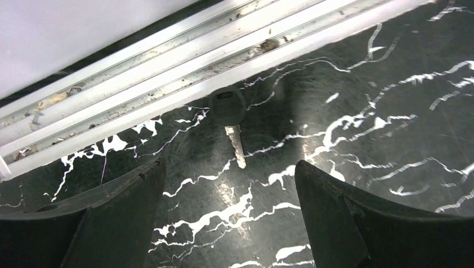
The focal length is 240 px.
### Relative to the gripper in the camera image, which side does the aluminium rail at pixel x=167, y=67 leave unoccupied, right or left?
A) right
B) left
A)

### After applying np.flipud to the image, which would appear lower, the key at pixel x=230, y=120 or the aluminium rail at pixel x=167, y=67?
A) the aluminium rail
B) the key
A)

